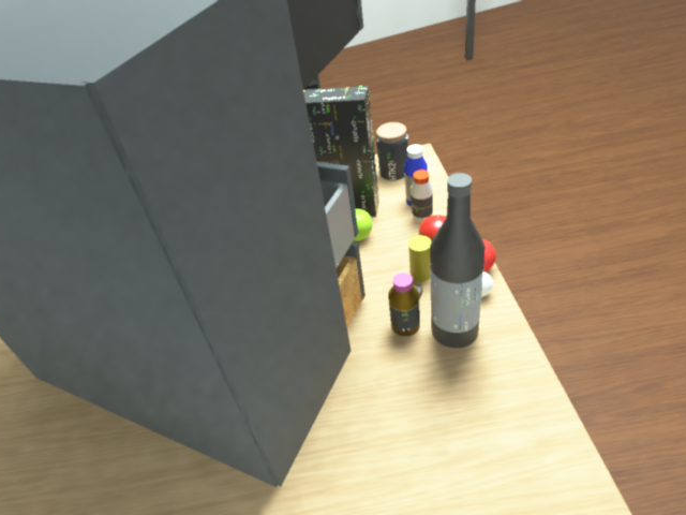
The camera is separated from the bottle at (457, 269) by 73.6 cm.
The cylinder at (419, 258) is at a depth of 93.0 cm.
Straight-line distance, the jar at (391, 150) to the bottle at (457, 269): 48.7 cm.
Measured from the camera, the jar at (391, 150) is 115.1 cm away.
